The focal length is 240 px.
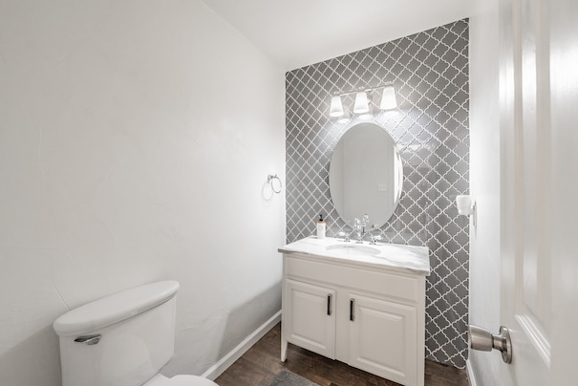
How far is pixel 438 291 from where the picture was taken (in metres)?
1.75

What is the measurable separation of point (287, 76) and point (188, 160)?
148cm

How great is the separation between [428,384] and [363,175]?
1514 mm

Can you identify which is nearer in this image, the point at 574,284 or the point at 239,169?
the point at 574,284

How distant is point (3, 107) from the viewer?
853 millimetres

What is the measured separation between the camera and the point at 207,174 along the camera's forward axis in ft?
5.35

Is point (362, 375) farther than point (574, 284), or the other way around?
point (362, 375)

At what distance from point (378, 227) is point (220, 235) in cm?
126

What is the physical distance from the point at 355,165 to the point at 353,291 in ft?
3.43

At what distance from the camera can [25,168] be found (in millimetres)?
893

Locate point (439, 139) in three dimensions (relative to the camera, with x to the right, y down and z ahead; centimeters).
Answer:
(111, -40, 177)

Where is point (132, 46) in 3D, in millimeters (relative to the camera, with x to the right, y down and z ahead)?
(-776, -726, 1226)

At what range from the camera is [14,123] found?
0.87 metres

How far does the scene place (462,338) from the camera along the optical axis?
1.68 meters

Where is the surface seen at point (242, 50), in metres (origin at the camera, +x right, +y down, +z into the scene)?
(-0.37, -1.12, 1.93)

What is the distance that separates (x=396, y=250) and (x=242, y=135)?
1.46 meters

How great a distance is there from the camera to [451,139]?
5.69 ft

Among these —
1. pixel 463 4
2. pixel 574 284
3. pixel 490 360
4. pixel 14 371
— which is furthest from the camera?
pixel 463 4

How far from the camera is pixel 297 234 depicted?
240 cm

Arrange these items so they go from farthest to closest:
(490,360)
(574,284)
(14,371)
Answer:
(490,360) > (14,371) > (574,284)

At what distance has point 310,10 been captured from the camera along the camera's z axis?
5.44 feet

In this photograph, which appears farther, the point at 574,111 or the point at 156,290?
the point at 156,290

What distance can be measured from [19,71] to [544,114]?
1.47 meters
